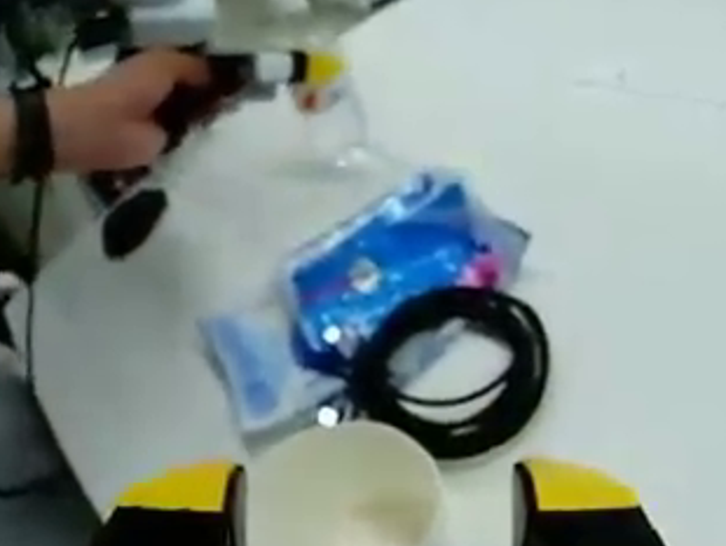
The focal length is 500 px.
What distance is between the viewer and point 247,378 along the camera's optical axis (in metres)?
0.293

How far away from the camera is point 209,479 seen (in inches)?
3.74

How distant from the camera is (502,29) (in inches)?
24.20

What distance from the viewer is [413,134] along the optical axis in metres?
0.475

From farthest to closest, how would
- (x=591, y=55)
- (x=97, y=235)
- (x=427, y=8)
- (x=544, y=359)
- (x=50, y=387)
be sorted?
(x=427, y=8)
(x=97, y=235)
(x=591, y=55)
(x=50, y=387)
(x=544, y=359)

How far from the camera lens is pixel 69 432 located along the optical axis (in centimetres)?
32.8

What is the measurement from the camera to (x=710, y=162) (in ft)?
1.035

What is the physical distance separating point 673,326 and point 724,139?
211mm

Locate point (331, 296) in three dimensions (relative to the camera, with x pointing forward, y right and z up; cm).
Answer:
(31.1, -2.0, -1.5)

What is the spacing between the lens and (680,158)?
33.1cm

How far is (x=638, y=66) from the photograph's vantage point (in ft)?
1.464

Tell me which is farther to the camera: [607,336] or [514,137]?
[514,137]

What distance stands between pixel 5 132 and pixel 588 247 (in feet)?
1.249

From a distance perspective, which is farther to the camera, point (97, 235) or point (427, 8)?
point (427, 8)

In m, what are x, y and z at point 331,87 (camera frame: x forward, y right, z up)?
(0.406, -0.027, 0.159)

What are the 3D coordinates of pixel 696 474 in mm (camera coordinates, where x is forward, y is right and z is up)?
(184, 159, -99)

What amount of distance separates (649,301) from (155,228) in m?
0.473

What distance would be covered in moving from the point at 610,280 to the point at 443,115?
271mm

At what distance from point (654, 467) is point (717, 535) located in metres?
0.050

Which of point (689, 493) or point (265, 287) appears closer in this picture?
point (689, 493)

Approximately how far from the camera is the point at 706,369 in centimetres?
21.7

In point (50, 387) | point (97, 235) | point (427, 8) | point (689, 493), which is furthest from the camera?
point (427, 8)

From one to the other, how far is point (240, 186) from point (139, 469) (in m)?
0.316
